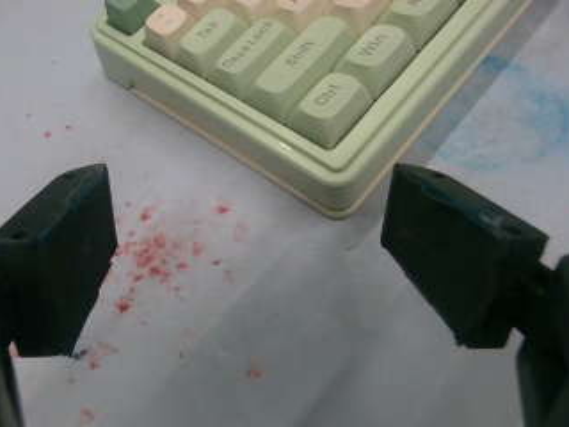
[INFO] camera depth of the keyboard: 4.9 in
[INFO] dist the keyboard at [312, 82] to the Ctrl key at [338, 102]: 0.6 in
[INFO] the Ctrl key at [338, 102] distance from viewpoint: 4.6 in
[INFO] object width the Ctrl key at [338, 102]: 0.9 in
